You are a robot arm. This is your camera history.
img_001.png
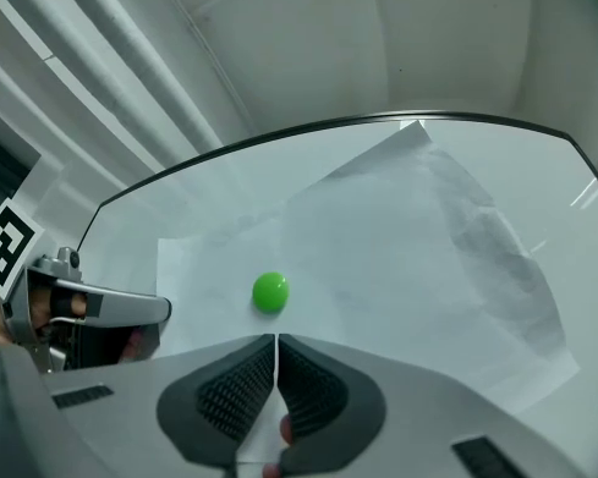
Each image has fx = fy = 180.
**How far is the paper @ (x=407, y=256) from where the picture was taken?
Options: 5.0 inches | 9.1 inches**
5.0 inches

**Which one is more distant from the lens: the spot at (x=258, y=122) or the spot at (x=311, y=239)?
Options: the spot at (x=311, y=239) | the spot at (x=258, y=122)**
the spot at (x=258, y=122)

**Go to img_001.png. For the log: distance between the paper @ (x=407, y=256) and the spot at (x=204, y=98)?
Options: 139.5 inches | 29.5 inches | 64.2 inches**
64.2 inches

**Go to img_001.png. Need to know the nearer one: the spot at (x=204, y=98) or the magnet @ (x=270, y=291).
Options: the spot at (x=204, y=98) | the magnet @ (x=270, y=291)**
the magnet @ (x=270, y=291)

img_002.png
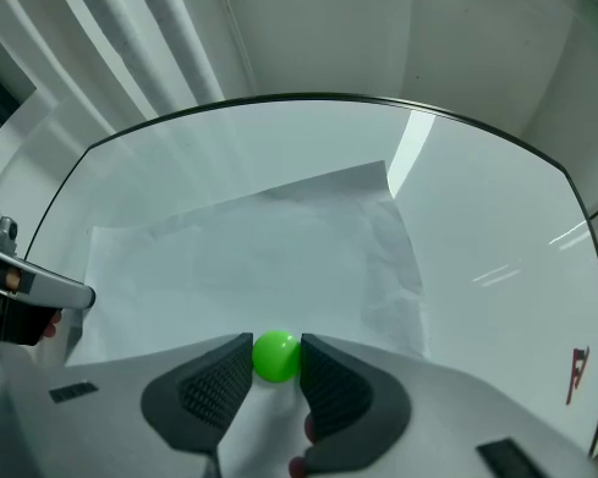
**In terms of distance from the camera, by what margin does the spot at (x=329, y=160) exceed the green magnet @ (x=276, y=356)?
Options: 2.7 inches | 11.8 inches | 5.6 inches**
2.7 inches

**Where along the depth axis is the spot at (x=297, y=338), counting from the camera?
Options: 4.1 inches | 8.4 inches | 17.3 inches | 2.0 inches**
4.1 inches

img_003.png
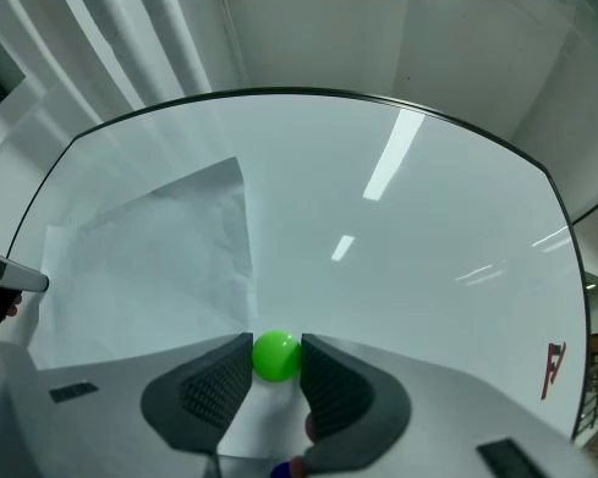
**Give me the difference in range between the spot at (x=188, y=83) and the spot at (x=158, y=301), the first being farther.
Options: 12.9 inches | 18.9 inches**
12.9 inches

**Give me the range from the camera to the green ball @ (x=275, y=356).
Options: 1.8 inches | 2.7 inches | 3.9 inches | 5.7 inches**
3.9 inches

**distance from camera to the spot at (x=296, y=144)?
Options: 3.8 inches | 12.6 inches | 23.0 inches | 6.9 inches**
6.9 inches

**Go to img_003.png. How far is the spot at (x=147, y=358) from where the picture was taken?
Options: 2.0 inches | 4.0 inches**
4.0 inches

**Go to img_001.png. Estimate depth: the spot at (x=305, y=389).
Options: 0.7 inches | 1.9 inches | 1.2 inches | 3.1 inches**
3.1 inches

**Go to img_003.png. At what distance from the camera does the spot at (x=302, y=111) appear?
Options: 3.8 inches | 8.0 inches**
8.0 inches

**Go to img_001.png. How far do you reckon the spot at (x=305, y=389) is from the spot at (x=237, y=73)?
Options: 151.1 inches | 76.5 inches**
76.5 inches

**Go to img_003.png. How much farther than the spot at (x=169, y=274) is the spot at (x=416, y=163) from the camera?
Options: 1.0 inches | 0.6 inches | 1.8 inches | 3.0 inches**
1.8 inches

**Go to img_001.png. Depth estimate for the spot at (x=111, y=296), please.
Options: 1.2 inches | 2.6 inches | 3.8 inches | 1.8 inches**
3.8 inches

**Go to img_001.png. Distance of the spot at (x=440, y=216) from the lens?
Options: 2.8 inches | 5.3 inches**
5.3 inches

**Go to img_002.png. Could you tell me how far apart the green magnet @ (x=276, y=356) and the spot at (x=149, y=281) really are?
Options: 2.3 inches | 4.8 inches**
4.8 inches

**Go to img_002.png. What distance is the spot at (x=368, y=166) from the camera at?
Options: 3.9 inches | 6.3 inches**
6.3 inches

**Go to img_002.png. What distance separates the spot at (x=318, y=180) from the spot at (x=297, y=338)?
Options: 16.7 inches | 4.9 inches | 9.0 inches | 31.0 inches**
4.9 inches

